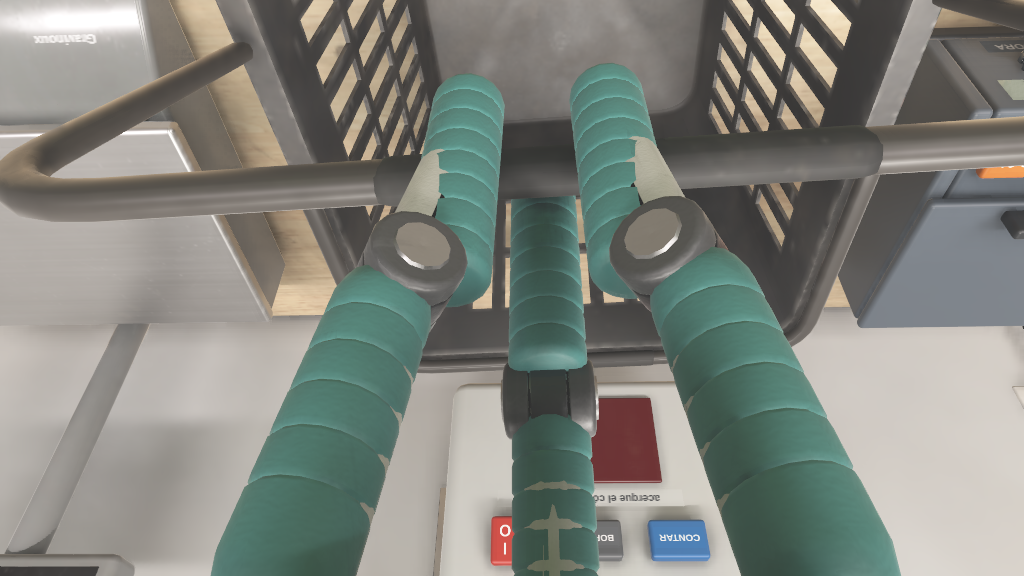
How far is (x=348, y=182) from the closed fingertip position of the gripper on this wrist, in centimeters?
3.8

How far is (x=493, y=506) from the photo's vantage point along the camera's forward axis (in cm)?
54.0

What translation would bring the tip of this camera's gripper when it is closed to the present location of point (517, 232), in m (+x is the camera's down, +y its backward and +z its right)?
(0.012, -0.005, -0.004)

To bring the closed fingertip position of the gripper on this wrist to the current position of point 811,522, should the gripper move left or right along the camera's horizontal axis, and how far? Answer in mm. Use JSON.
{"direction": "right", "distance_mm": 21}

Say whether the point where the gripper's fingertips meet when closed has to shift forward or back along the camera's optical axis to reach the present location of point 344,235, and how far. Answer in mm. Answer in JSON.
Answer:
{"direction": "forward", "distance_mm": 254}

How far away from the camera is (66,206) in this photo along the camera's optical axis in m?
0.136

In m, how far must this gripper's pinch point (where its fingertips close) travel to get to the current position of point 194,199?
0.069

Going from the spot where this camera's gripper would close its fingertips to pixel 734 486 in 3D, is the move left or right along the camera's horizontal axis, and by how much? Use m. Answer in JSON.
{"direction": "right", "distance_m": 0.017}

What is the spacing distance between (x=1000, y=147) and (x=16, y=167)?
0.203 m

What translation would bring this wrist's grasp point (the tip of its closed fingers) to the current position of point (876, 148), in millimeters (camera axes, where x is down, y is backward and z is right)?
(-2, 5, 62)

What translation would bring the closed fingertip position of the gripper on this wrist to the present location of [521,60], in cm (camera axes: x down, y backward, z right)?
(-16.2, -41.6, 0.2)

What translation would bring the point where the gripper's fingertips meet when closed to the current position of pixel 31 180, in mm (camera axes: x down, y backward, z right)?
(1, -14, -108)

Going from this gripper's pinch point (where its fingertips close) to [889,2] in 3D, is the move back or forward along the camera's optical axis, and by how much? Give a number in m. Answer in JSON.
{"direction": "forward", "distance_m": 0.159}

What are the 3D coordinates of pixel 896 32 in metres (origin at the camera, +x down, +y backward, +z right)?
(-0.109, -0.285, 0.164)

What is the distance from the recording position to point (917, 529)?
2.045 ft

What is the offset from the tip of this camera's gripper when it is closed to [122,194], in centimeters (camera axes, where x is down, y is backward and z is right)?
(0.5, -0.6, -8.4)

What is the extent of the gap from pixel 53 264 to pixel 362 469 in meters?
0.651

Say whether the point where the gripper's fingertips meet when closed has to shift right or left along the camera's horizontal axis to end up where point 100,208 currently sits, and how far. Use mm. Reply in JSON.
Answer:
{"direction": "left", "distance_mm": 89}

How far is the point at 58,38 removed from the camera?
0.470 meters

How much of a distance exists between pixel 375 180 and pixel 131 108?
0.390 ft
